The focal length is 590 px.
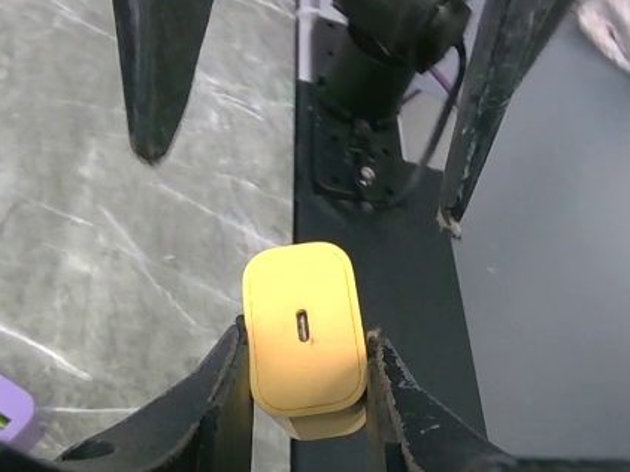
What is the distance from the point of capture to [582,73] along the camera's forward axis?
0.641 m

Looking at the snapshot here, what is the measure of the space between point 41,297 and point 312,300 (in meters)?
0.219

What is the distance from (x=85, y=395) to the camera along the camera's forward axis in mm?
284

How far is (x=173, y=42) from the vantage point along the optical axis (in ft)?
0.425

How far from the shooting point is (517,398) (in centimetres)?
35.6

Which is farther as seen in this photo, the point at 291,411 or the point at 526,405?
the point at 526,405

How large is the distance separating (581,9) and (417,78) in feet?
0.989

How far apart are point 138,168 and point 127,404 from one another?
0.155 m

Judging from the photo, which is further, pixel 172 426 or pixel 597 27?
pixel 597 27

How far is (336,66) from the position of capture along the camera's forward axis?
1.425 ft

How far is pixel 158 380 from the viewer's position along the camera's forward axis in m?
0.299

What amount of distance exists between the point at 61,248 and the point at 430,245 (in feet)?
0.773

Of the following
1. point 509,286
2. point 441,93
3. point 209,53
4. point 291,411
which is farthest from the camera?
point 441,93

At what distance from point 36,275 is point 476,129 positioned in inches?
10.62

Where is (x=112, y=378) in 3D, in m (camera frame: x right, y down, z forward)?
(-0.101, 0.072, 0.293)

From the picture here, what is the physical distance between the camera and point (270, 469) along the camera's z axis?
28.9 cm

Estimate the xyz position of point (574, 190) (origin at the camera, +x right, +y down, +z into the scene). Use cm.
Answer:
(22.8, -4.0, 50.5)

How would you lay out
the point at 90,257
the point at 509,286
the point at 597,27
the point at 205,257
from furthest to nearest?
the point at 597,27, the point at 509,286, the point at 205,257, the point at 90,257

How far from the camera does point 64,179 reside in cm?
35.4

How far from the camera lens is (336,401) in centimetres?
12.9

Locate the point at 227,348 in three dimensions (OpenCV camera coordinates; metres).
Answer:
(-0.019, 0.025, 0.127)

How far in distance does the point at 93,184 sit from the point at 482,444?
0.326 meters

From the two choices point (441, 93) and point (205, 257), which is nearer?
point (205, 257)
